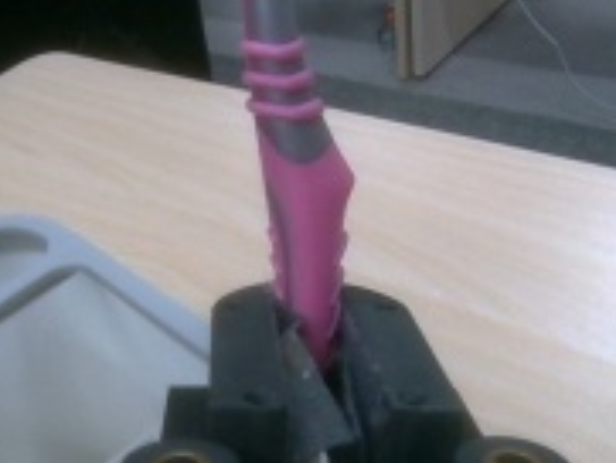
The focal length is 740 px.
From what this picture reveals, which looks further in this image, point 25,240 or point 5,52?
point 5,52

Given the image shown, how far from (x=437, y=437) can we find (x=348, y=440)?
0.036 ft

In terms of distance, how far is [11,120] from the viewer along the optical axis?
48.9 cm

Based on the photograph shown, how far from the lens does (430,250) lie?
13.42 inches

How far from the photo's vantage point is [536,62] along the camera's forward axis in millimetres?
1766

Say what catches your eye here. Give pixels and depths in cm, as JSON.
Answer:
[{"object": "pink handle", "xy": [308, 219], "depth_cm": 9.3}]

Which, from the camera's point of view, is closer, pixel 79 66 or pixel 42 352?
pixel 42 352

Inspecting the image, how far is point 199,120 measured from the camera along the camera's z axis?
0.457 meters

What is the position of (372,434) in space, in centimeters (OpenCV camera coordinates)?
(0.7, 2.1, 7.7)

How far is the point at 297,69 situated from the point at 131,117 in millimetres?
398

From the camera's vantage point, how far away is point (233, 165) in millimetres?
414

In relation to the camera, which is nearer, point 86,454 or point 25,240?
point 25,240

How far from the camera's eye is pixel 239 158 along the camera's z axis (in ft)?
1.368

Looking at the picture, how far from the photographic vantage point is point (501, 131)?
5.150ft

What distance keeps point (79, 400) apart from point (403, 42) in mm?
1606

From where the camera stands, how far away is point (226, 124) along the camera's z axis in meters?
0.450

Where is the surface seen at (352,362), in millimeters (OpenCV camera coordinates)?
(5, 16, 91)

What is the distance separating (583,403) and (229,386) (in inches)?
8.83
